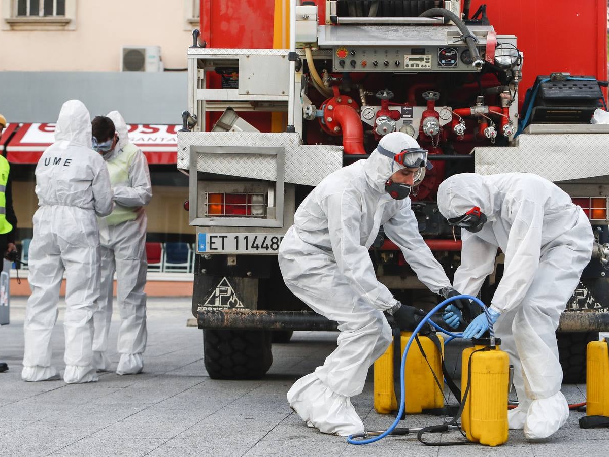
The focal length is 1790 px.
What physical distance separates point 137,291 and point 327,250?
4.64 meters

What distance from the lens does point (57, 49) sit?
34.6 m

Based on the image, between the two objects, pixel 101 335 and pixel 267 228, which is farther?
pixel 101 335

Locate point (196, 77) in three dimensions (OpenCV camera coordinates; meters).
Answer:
(-0.72, -1.00, 11.92)

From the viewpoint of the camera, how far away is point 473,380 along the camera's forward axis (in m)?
8.47

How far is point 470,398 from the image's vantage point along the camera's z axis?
28.0 feet

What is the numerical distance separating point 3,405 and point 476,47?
12.0 feet

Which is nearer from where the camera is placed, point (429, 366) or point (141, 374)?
point (429, 366)

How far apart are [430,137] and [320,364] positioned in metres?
3.66

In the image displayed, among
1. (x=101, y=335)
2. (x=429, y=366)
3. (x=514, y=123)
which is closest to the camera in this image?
(x=429, y=366)

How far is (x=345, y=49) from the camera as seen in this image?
1148cm

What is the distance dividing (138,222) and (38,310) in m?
1.59

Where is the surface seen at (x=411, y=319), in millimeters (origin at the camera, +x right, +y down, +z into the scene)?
(520, 444, 8732)

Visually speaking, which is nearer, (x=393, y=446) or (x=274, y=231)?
(x=393, y=446)

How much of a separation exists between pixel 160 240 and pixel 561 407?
87.2ft

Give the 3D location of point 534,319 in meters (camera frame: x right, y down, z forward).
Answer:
(1.15, 0.46, 8.96)

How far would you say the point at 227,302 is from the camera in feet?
37.6

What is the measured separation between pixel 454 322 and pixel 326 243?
2.93 feet

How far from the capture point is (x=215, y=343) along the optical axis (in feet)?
40.8

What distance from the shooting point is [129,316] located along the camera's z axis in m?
13.8

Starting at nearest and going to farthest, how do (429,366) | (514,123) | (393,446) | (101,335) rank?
(393,446)
(429,366)
(514,123)
(101,335)

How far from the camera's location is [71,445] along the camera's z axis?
27.5 ft

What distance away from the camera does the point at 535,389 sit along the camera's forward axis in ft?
29.0
